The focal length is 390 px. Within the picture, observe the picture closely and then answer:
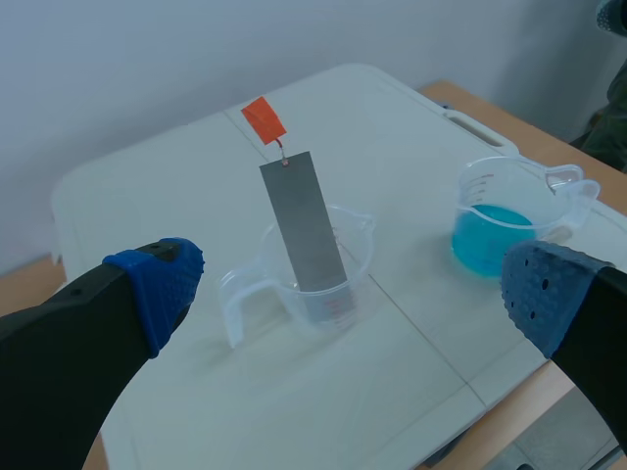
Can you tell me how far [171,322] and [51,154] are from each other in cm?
70.1

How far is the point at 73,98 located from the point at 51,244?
0.996 ft

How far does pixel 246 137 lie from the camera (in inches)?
22.10

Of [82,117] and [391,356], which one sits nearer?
[391,356]

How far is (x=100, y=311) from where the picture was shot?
7.7 cm

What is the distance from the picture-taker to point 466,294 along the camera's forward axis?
0.368m

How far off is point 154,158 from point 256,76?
0.315 metres

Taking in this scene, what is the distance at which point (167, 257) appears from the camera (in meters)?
0.098

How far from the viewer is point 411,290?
0.377 m

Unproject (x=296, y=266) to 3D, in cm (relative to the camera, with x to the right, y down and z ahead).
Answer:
(-1.8, 2.1, 34.2)

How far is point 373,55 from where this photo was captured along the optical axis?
875 mm

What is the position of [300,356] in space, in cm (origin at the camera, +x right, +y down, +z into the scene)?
(-1.5, 10.2, 34.3)

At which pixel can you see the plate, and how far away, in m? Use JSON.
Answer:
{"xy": [303, 224], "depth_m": 0.334}

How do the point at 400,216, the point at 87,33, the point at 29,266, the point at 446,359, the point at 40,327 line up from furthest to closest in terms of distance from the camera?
the point at 29,266, the point at 87,33, the point at 400,216, the point at 446,359, the point at 40,327

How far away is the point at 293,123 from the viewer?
574 mm

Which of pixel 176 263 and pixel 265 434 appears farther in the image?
pixel 265 434

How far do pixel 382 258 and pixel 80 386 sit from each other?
0.351 meters

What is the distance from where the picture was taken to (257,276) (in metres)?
0.334
